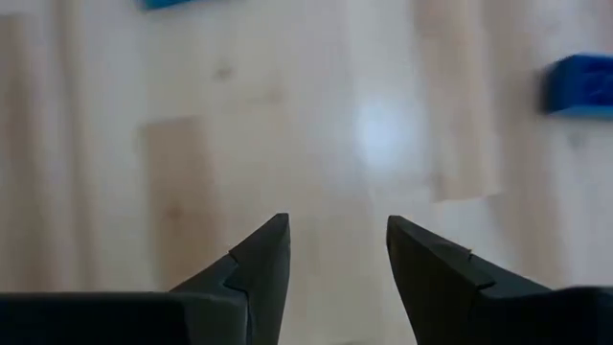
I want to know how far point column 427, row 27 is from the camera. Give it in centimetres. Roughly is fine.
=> Roughly 20 cm.
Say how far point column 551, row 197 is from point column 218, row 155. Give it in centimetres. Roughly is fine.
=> Estimated: 21 cm.
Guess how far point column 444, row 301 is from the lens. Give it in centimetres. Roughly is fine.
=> Point column 444, row 301 sits about 7 cm away.
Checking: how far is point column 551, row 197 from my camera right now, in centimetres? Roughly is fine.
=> Its depth is about 20 cm.
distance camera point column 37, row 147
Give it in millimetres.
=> Close to 186 mm.
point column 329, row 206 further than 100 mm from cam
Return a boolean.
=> True
